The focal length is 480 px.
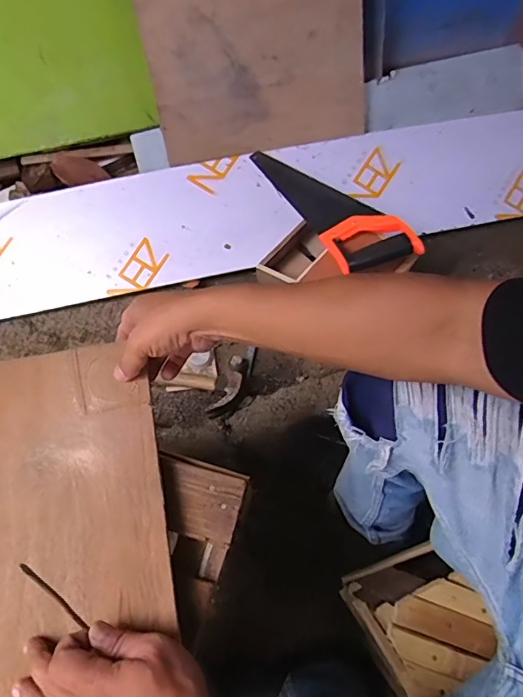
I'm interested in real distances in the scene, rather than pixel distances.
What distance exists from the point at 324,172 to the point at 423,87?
0.328 m

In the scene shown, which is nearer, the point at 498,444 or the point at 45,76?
the point at 498,444

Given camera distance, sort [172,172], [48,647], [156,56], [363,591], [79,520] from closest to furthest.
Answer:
[48,647]
[79,520]
[363,591]
[156,56]
[172,172]

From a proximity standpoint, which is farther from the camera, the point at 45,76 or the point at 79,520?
the point at 45,76

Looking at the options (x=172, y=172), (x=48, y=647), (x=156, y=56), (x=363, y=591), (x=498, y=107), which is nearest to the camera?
(x=48, y=647)

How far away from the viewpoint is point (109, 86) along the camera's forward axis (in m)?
1.015

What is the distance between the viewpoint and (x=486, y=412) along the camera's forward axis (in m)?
0.422

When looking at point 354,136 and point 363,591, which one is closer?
point 363,591

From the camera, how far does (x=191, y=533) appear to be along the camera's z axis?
46.6 centimetres

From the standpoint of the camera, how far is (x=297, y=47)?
0.968 meters

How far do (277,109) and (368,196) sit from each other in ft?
0.891

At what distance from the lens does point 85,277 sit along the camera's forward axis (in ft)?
3.240

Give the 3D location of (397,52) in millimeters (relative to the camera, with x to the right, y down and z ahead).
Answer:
(385, -842, 1372)

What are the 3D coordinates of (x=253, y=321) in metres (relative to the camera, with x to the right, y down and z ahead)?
(-0.007, -0.023, 0.412)

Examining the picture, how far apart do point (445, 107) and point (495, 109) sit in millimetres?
156

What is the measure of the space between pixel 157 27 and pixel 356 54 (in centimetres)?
41.2

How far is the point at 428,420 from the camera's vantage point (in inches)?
16.83

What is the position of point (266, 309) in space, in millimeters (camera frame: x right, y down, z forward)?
(5, -32, 403)

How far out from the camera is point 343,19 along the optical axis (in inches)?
37.91

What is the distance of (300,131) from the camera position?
1.071 metres

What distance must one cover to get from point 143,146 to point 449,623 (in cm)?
98.5

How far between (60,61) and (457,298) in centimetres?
100.9

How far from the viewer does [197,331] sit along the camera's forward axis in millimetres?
437
